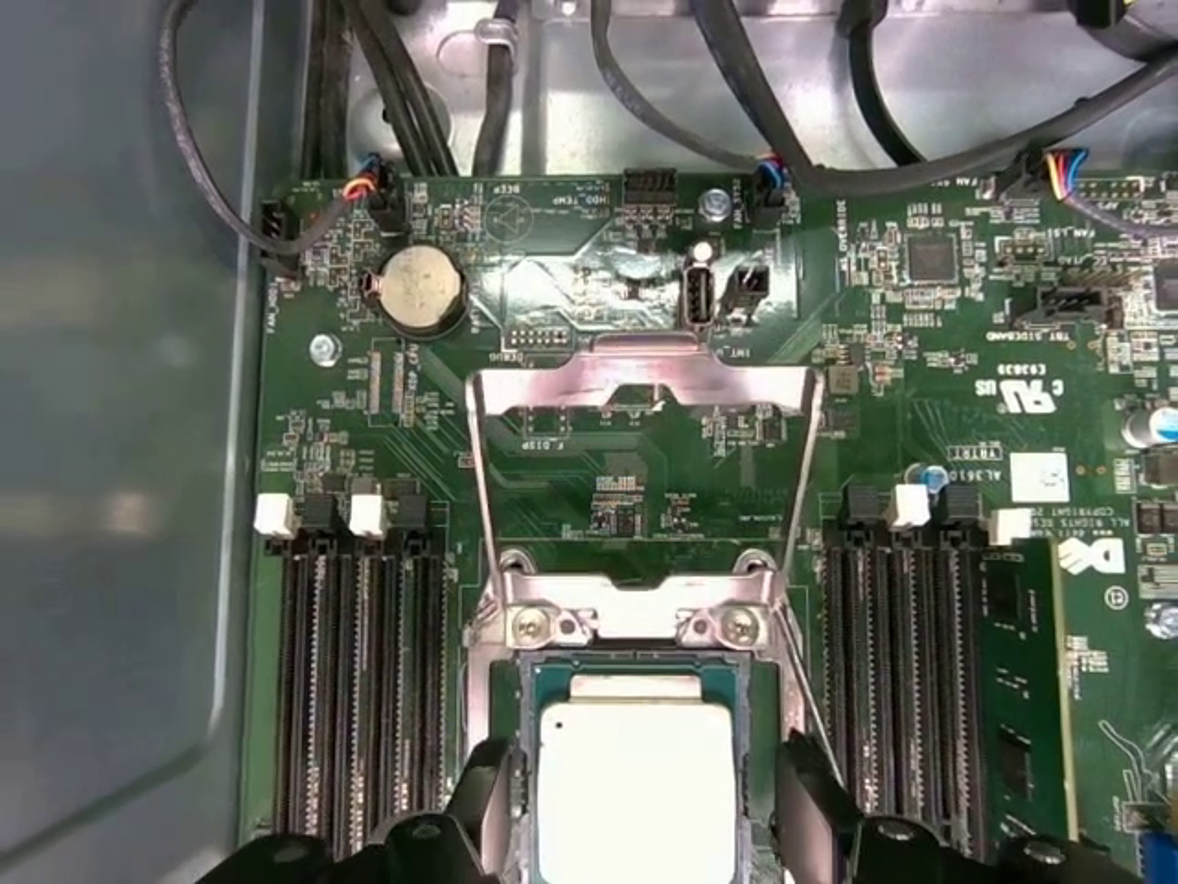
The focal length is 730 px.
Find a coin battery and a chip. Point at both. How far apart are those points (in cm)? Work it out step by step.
Coin battery: pixel (420, 288), depth ≈ 17.1 cm
Chip: pixel (635, 794), depth ≈ 15.5 cm
Offset in the image plane ≈ 12.2 cm
Depth offset = 17.1 - 15.5 = 1.6 cm
Straight-line distance = sqrt(offset in the image plane^2 + depth offset^2) = sqrt(12.2^2 + 1.6^2) = 12.3 cm
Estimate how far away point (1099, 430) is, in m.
0.169
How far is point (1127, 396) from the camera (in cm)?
16.9
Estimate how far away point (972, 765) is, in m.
0.158
